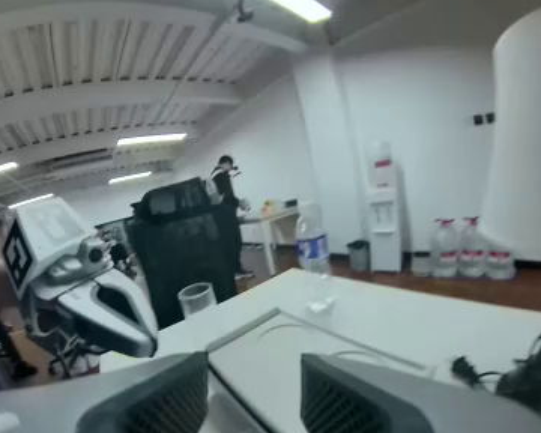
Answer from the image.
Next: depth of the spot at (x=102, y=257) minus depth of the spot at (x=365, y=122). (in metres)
About -2.22m
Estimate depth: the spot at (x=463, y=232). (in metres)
About 1.77m
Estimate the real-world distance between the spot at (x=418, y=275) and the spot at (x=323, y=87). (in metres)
About 2.33m
